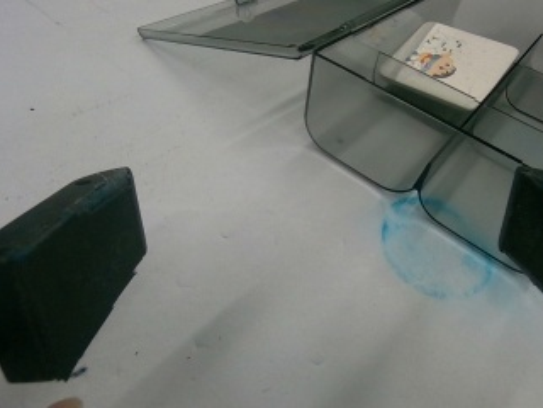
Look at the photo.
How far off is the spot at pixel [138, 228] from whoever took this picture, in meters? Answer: 0.085 m or so.
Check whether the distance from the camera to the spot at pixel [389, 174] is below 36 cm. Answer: Yes.
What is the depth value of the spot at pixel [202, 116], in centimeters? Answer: Roughly 18.5 cm from the viewpoint.
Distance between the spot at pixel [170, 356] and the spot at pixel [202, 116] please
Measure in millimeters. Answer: Best guess: 114 mm.
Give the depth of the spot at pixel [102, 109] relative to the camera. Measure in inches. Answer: Close to 7.1 in.
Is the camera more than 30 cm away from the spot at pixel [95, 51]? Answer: No.
